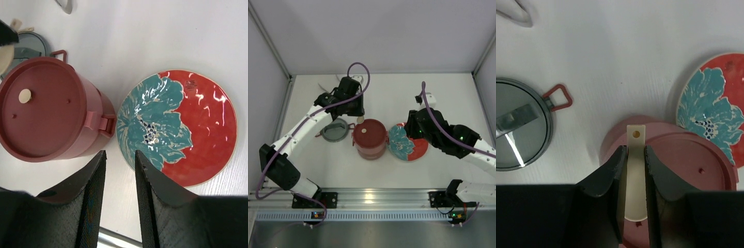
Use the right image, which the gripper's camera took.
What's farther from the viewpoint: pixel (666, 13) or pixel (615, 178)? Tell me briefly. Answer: Of pixel (666, 13) and pixel (615, 178), the one with the larger depth is pixel (666, 13).
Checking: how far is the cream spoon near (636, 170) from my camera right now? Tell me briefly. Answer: Seen from the camera, the cream spoon near (636, 170) lies at a depth of 14.9 cm.
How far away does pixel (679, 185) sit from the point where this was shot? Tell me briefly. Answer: Pixel (679, 185) appears at a camera distance of 7.7 cm.
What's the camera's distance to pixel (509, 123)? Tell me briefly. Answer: Seen from the camera, pixel (509, 123) lies at a depth of 28.1 cm.
